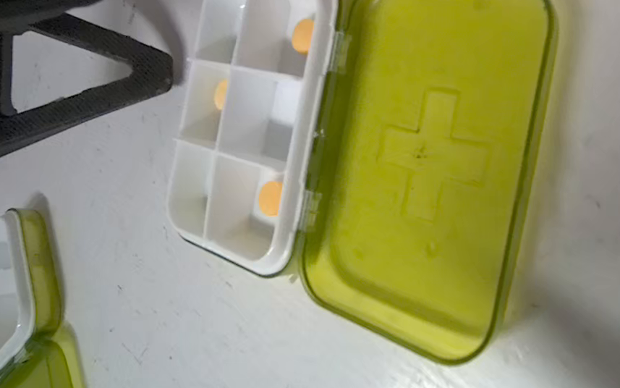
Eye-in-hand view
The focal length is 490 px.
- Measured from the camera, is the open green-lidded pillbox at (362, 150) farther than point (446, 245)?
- Yep.
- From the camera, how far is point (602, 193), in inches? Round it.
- 4 inches.
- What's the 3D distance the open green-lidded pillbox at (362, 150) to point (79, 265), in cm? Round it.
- 19 centimetres.
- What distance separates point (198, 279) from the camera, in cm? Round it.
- 22 centimetres.
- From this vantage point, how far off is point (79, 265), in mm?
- 290 millimetres.
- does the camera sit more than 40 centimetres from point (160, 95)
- Nope.
